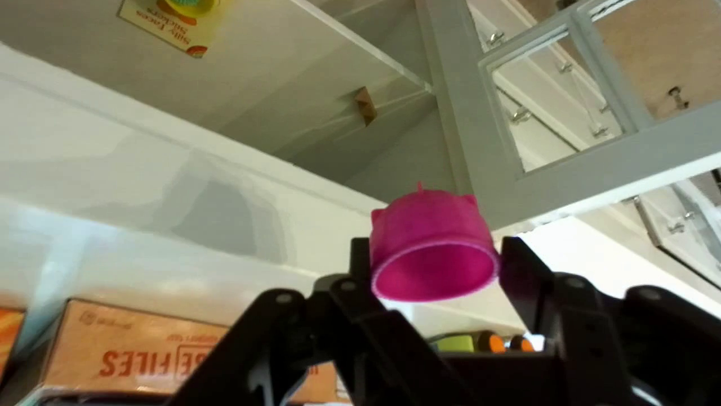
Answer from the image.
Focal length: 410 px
How far off is the spot at (x=536, y=144) from whoever took this picture?
(A) 30 inches
(B) 49 inches
(C) 79 inches
(D) 129 inches
(A) 30 inches

How far off is the spot at (x=649, y=269) from whoever took this picture?
(A) 22 inches
(B) 34 inches
(B) 34 inches

How far off is the spot at (x=83, y=32) from whoever took this picture?
(A) 14 inches
(B) 21 inches
(B) 21 inches

How far off is the spot at (x=217, y=65) from whoever took this picture?
(A) 11 inches
(B) 16 inches
(C) 23 inches
(C) 23 inches

How far off is the spot at (x=254, y=290) from whoever took this picture?
(A) 40 inches
(B) 78 inches
(C) 11 inches
(D) 21 inches
(C) 11 inches

How far off is the spot at (x=419, y=268) from whoever took this picture?
(A) 11 inches
(B) 15 inches
(C) 8 inches
(C) 8 inches

what's the real distance the spot at (x=254, y=290) to the spot at (x=217, y=65)
(A) 31 inches
(B) 16 inches
(C) 8 inches
(B) 16 inches

What depth does the camera see the spot at (x=238, y=348) at?
(A) 4 inches
(B) 7 inches
(C) 2 inches
(D) 1 inch
(A) 4 inches

